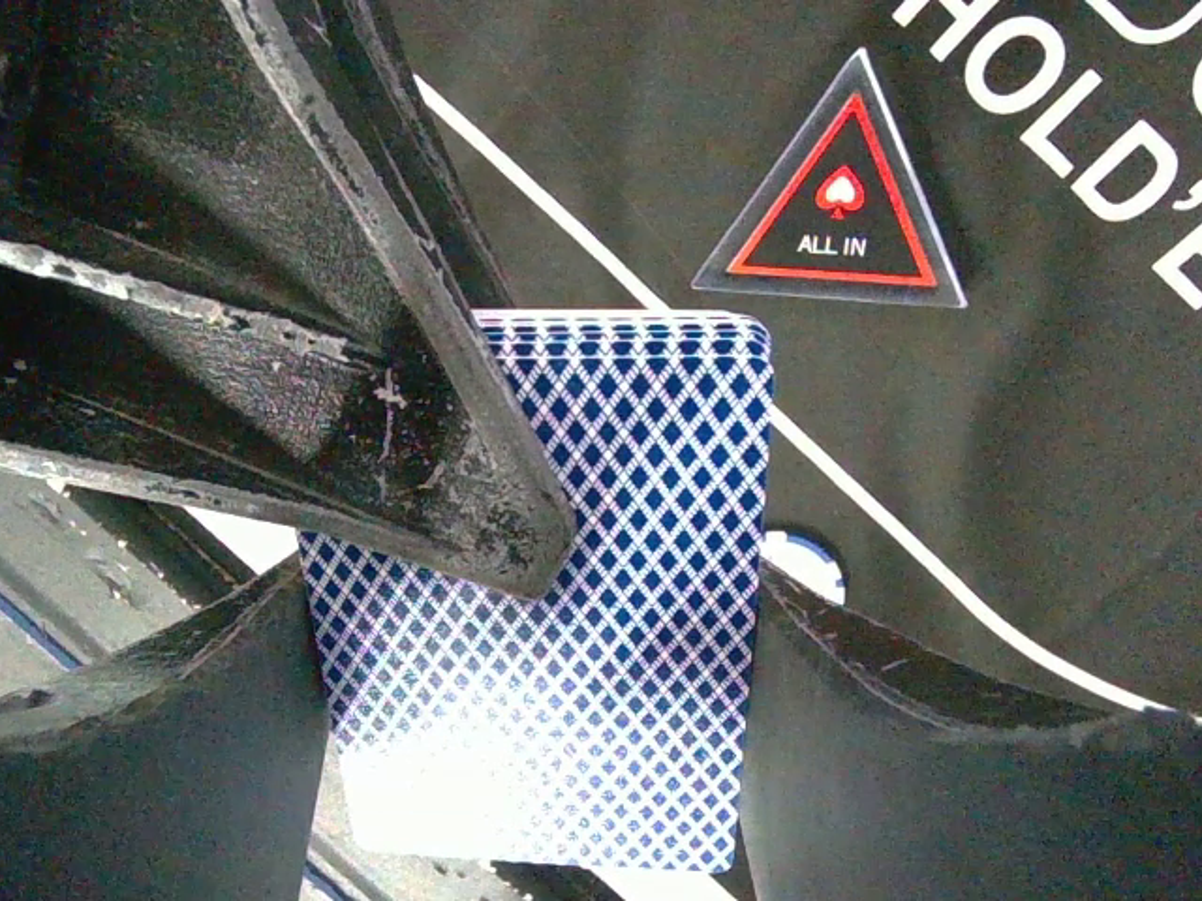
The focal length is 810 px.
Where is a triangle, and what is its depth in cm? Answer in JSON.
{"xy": [831, 239], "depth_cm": 21.5}
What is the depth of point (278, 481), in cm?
9.9
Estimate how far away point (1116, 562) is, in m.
0.230
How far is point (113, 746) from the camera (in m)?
0.066
